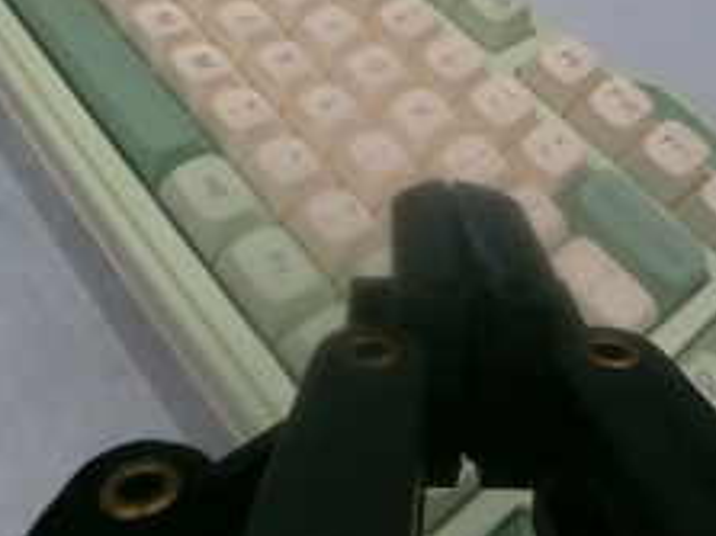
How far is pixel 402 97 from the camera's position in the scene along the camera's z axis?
0.18m

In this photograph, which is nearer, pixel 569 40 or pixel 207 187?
pixel 207 187

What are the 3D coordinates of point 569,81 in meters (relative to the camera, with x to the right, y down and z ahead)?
(0.057, -0.050, 0.183)

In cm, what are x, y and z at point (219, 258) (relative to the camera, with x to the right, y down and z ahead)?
(-2.9, -0.2, 15.0)

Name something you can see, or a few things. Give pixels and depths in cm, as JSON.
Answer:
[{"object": "wide green key", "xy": [634, 232], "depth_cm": 16.0}]

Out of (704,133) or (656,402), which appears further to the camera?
(704,133)

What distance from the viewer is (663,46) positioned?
264mm

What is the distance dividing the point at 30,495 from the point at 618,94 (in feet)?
0.54

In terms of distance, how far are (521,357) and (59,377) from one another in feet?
0.37

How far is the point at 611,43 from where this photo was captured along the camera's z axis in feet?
0.85

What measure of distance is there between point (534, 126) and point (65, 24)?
12.3 cm

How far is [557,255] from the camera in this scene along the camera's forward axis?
0.517 feet

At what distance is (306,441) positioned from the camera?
0.204 ft

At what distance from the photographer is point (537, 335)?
0.263 ft

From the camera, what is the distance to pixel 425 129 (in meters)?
0.17

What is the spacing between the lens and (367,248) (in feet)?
0.50

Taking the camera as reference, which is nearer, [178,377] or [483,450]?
[483,450]
